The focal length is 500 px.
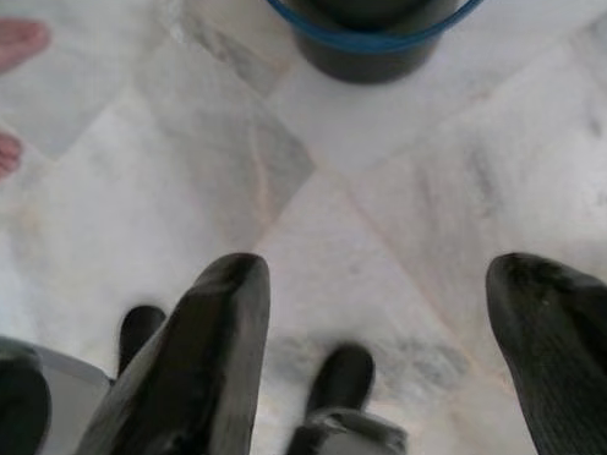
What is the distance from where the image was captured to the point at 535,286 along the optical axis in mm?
80

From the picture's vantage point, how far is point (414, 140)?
2.295 ft

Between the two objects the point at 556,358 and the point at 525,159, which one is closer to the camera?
the point at 556,358

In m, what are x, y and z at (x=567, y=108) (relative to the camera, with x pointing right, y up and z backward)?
(0.370, 0.168, -0.689)

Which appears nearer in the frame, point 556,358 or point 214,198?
point 556,358

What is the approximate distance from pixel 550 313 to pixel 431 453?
63.4 cm

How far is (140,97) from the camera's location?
2.458 feet

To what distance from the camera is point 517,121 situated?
0.692m

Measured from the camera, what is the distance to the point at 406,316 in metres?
0.659

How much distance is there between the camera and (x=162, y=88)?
0.747 m

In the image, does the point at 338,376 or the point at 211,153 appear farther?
the point at 211,153

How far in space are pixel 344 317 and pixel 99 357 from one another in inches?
13.70

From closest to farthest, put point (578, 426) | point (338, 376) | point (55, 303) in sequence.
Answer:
point (578, 426) → point (338, 376) → point (55, 303)

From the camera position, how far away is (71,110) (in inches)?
29.90

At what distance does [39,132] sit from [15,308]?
0.269m

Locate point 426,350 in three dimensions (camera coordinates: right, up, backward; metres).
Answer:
(0.162, -0.163, -0.649)

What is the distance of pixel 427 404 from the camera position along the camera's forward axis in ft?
2.093

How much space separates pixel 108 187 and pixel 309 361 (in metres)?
0.387

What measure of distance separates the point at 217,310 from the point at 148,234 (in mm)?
674

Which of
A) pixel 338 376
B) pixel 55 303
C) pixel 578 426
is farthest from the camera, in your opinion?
pixel 55 303

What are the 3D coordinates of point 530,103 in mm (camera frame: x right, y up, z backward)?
(321, 176, -694)

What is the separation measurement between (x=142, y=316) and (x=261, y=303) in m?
0.629

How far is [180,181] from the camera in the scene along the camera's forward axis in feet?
2.360
